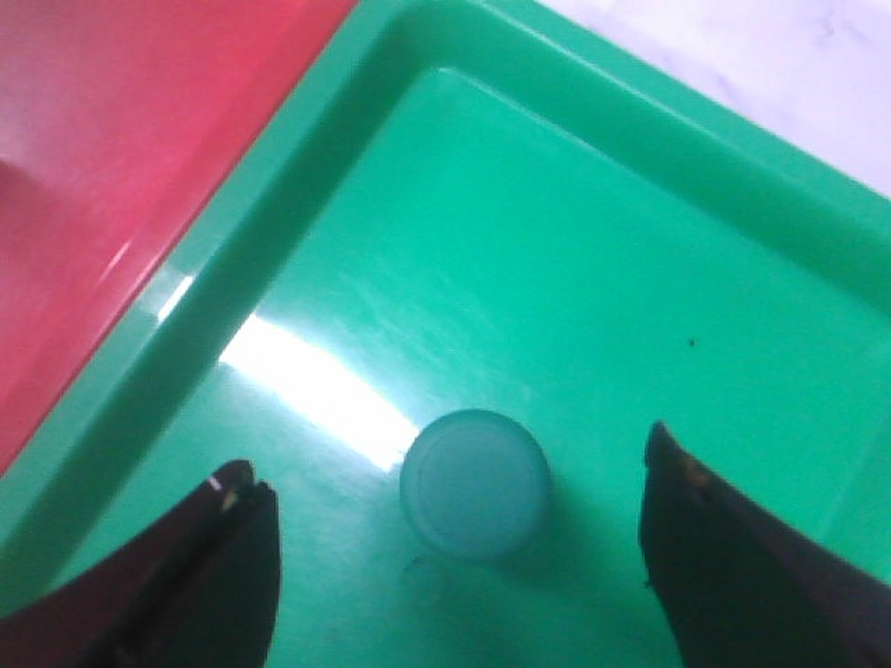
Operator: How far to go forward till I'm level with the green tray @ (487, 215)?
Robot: Only counting the approach direction, the green tray is forward of the fingertip plane by 16.5 cm.
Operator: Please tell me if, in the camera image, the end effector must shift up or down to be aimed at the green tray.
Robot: Judging by the wrist camera, the tool tip reaches alignment with the green tray by moving up.
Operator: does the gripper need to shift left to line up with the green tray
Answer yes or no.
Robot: no
